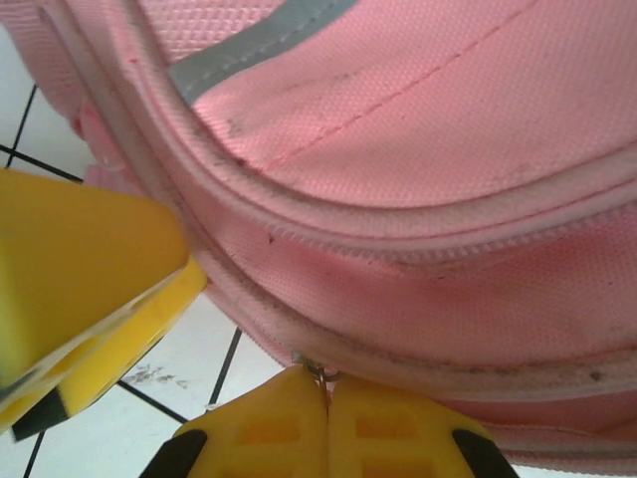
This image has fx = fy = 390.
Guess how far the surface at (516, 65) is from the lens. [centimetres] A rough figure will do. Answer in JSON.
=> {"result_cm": 6}
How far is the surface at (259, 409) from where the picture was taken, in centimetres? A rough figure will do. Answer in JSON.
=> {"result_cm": 7}
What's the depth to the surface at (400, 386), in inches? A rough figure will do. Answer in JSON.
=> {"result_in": 3}
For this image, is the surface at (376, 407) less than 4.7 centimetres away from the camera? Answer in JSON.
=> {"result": false}
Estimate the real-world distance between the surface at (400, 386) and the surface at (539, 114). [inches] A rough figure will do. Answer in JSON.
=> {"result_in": 2}
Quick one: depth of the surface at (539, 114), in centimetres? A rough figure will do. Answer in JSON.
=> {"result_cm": 6}
